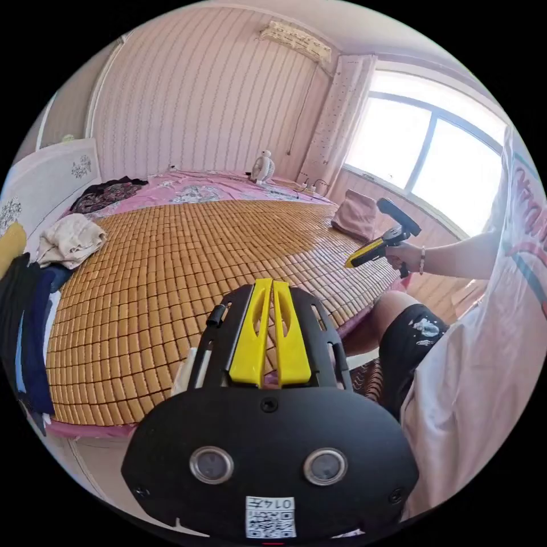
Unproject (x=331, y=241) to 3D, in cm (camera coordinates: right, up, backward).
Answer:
(26.5, 18.0, -73.7)

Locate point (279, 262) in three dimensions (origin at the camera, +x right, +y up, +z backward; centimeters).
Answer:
(0.7, 5.2, -51.1)

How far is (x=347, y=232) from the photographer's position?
2.810 feet

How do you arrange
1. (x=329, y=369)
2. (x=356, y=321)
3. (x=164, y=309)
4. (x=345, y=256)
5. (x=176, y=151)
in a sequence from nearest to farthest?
(x=329, y=369), (x=164, y=309), (x=356, y=321), (x=345, y=256), (x=176, y=151)

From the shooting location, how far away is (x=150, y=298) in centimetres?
30.7

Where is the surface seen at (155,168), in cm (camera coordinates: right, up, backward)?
(-130.5, 118.8, -116.6)

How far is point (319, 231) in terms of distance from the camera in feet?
2.61

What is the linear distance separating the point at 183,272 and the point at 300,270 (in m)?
0.35

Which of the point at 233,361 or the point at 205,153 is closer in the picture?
the point at 233,361

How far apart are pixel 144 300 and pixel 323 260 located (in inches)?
22.90

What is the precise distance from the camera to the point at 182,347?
256 millimetres

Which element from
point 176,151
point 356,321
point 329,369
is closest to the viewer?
point 329,369

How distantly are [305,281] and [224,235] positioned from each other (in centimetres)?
33.8

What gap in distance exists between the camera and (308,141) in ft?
5.70

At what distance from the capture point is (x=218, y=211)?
0.69m

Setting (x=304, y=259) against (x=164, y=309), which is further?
(x=304, y=259)

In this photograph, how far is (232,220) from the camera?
0.65 metres

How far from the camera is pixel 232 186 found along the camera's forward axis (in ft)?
3.56

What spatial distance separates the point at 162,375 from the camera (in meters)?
0.21

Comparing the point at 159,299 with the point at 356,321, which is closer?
the point at 159,299

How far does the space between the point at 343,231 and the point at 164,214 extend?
943 millimetres

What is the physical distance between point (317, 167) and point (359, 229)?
1513 mm

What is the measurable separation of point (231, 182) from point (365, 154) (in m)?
1.72
